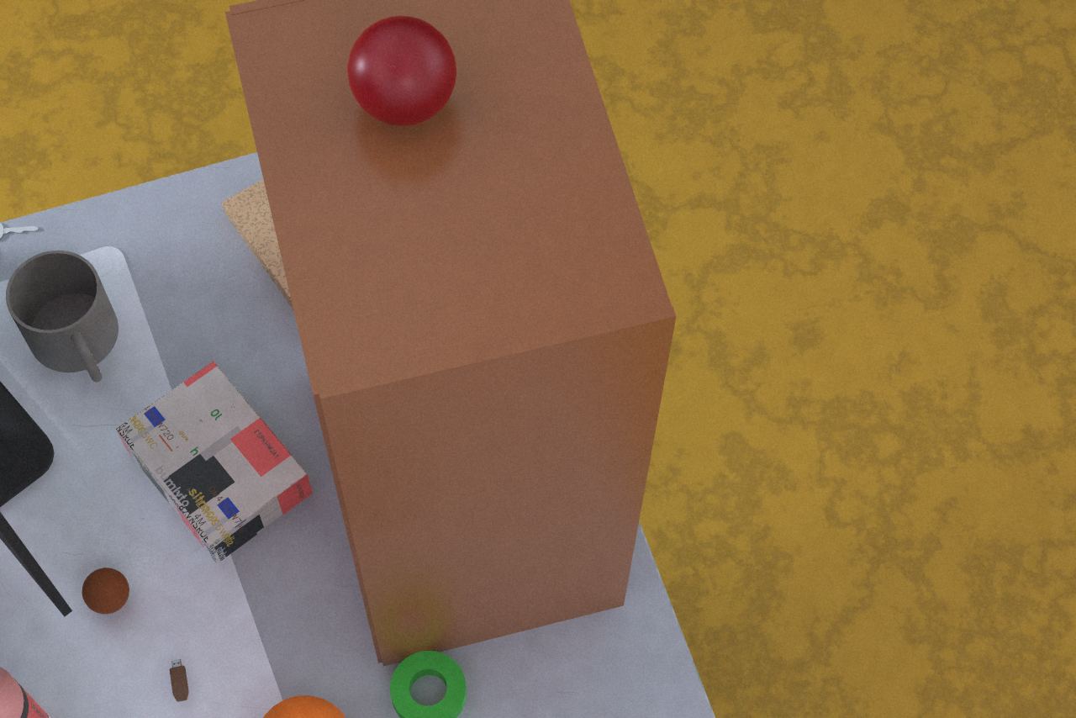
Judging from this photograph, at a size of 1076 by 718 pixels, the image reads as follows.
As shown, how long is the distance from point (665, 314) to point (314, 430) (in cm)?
63.8

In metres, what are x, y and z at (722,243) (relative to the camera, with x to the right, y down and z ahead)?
(0.255, -0.160, 2.430)

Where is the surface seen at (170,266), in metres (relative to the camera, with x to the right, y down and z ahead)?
(-0.352, -0.089, 1.686)

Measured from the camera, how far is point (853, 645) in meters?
2.182

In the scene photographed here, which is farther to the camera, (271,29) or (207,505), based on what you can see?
(207,505)

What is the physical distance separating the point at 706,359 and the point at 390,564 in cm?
111.7

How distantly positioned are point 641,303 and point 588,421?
0.429 ft

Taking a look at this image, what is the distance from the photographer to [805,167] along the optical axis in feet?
8.154

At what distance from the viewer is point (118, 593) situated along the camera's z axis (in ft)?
4.945

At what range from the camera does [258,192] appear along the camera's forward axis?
5.575ft

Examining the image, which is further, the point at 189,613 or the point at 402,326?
the point at 189,613

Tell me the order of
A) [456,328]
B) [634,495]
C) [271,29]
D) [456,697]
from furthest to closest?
[456,697]
[634,495]
[271,29]
[456,328]

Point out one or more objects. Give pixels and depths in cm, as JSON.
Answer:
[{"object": "ball", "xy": [402, 71], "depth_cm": 104.8}]

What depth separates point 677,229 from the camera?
2.438 meters

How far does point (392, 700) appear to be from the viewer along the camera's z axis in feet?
4.875

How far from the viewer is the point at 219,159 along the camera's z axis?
2.479 m

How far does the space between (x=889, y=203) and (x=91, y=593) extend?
1.363 metres

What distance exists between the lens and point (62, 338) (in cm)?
157.3
